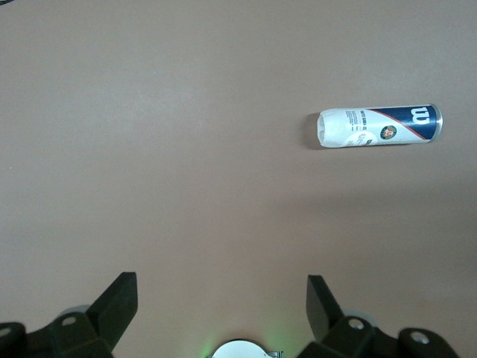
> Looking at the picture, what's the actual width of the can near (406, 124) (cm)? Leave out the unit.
6.9
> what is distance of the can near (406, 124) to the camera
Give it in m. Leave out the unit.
0.530
